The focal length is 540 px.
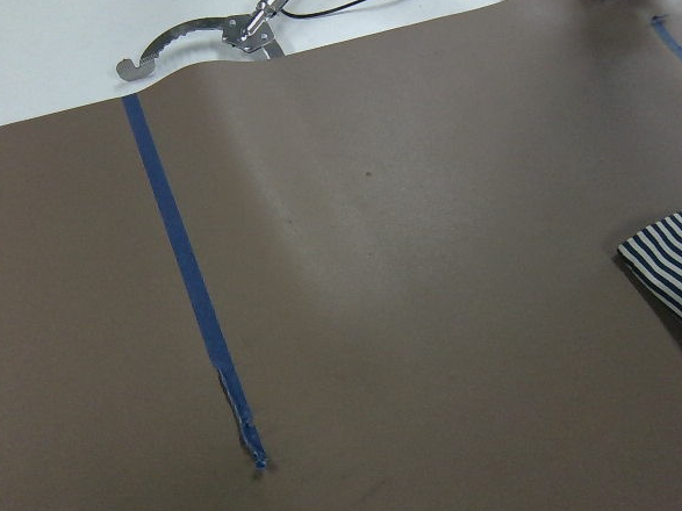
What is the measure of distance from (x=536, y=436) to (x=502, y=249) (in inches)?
4.17

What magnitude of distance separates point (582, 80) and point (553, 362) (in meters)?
0.22

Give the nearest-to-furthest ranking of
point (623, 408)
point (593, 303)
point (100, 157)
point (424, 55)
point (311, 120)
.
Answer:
point (623, 408) → point (593, 303) → point (100, 157) → point (311, 120) → point (424, 55)

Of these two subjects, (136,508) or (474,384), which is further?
(474,384)

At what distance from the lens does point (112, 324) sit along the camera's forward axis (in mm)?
278

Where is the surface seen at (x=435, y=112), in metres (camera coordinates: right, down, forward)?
(0.064, -0.097, 0.366)

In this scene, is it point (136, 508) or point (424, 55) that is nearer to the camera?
point (136, 508)

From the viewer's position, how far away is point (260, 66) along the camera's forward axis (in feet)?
1.23

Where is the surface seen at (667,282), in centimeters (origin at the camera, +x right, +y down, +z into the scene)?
(18.2, 1.5, 30.2)

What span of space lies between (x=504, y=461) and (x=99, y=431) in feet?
0.63

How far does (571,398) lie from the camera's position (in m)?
0.28

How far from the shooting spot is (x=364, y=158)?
34.3 cm

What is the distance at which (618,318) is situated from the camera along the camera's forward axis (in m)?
0.30

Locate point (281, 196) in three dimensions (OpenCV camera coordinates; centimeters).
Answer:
(-3.6, -3.5, 32.4)

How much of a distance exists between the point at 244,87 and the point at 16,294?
188 mm

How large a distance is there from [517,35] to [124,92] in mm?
345

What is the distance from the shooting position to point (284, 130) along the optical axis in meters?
0.35

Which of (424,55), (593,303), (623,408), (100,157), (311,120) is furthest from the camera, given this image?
(424,55)

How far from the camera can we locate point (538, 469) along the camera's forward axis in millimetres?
257

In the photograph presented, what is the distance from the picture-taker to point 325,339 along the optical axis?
0.28 meters

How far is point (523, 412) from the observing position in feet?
0.89

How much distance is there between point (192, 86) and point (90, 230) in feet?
0.39

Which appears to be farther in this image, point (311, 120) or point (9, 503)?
point (311, 120)
